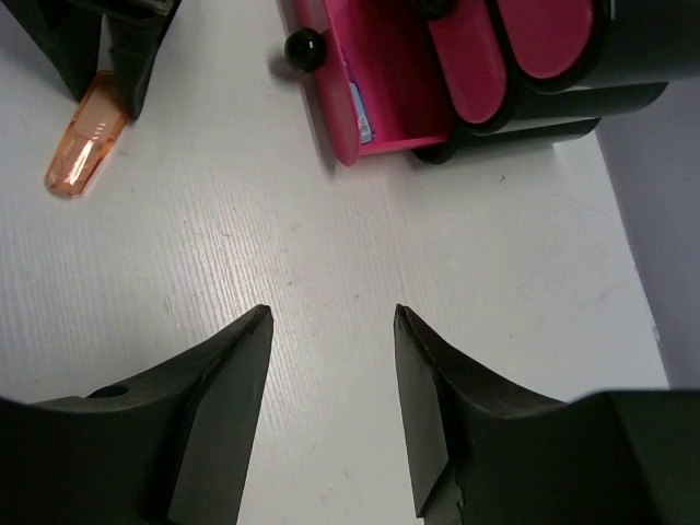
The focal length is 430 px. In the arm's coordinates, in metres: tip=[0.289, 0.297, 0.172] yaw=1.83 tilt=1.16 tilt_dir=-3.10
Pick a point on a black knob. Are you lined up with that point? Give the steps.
Black knob: pixel (304, 46)
Going straight down, the gripper lands at: (238, 339)
Gap right in the image ≈ 0.024 m
Gap up in the image ≈ 0.205 m
Image right, in the arm's axes = (cos(yaw), sin(yaw)) = (cos(1.83), sin(1.83)) = (-0.256, 0.967)
Image up, in the arm's axes = (-sin(yaw), cos(yaw)) = (-0.967, -0.256)
Move = gap right × image right + gap up × image up = 0.024 × (-0.256, 0.967) + 0.205 × (-0.967, -0.256) = (-0.204, -0.029) m
Goal = tip + move = (0.289, 0.297) + (-0.204, -0.029) = (0.085, 0.268) m
Length of the move = √((-0.204)² + (-0.029)²) = 0.206 m
Lined up (within 0.02 m)? 0.206 ≥ 0.02, so no
